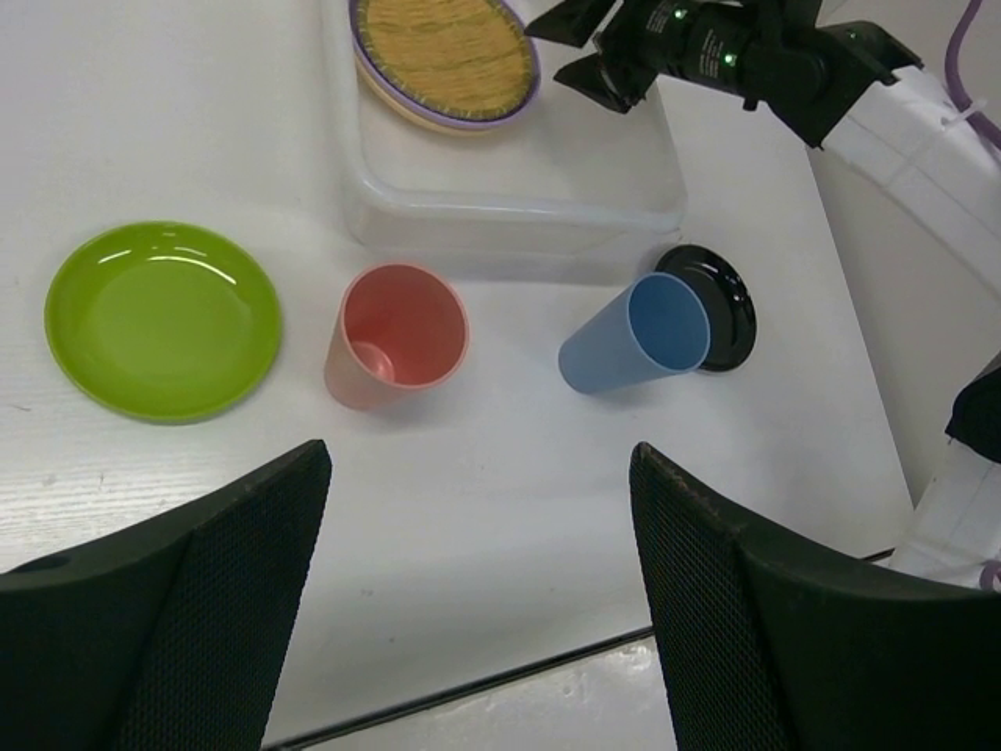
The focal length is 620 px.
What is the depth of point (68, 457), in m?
0.41
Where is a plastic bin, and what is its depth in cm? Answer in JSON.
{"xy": [516, 205], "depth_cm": 46.2}
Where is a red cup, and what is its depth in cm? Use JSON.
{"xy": [399, 332], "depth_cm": 47.8}
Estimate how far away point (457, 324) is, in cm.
42.5
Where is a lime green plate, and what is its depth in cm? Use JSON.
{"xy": [165, 321], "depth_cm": 44.9}
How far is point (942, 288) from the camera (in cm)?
76.5
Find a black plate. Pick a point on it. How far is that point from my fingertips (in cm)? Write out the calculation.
Where the fingertips would meet: pixel (475, 450), depth ≈ 14.9 cm
Black plate: pixel (720, 299), depth ≈ 70.9 cm
Ahead = object depth - fingertip depth = 70.9 - 14.9 = 56.0 cm
Right of the fingertips ≈ 26.0 cm
Down from the fingertips ≈ -11.1 cm
Total distance = √(ahead² + right² + down²) = √(56.0² + 26.0² + (-11.1)²) = 62.7 cm
